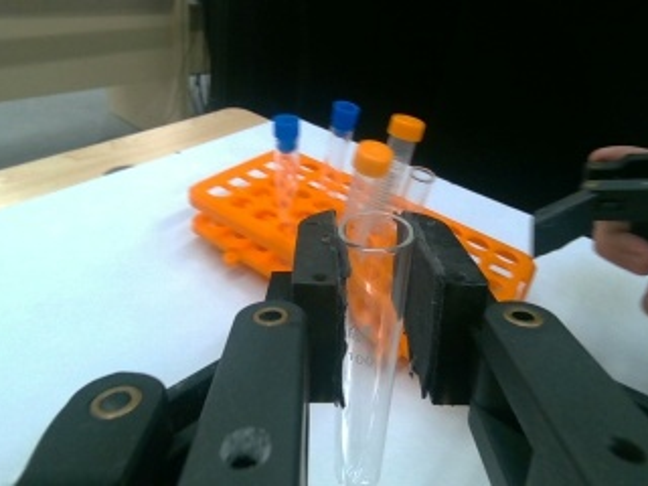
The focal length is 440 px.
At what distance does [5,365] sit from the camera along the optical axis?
0.24 m

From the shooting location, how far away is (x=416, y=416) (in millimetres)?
259

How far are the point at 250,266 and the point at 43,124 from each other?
6.538 ft

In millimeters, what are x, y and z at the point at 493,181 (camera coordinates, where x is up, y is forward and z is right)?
(153, 1085, 418)

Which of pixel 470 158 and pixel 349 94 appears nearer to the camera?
pixel 470 158

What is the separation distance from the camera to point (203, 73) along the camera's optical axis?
1.73 metres

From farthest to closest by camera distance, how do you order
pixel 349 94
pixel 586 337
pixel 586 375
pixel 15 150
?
pixel 15 150
pixel 349 94
pixel 586 337
pixel 586 375

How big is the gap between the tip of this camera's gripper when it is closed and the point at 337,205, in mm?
235

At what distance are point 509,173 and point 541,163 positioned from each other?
0.08 meters

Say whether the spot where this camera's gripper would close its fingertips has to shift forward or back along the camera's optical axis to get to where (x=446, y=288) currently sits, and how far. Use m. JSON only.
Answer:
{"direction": "back", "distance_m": 0.034}

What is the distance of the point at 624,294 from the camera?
1.268 feet

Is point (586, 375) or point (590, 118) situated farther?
point (590, 118)

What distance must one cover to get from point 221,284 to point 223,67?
4.043 ft

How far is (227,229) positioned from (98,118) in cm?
201.4

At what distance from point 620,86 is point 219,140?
806mm

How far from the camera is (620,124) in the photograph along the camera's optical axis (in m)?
0.88

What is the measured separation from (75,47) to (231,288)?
1500 mm

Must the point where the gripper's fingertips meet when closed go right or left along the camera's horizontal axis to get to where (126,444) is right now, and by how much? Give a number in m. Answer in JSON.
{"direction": "left", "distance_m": 0.033}

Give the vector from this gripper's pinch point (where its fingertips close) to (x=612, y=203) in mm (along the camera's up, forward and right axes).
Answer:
(22, 108, 135)

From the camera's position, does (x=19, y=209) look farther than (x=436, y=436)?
Yes

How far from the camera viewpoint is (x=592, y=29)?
0.85 meters

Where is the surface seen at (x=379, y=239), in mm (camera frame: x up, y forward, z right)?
(1, 99, 13)

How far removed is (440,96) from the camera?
3.600 ft

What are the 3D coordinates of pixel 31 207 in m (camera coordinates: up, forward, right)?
(0.029, 0.362, -0.243)

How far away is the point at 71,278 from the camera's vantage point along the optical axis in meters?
0.30

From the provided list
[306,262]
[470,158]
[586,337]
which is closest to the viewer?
[306,262]

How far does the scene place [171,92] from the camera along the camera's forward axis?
1.77m
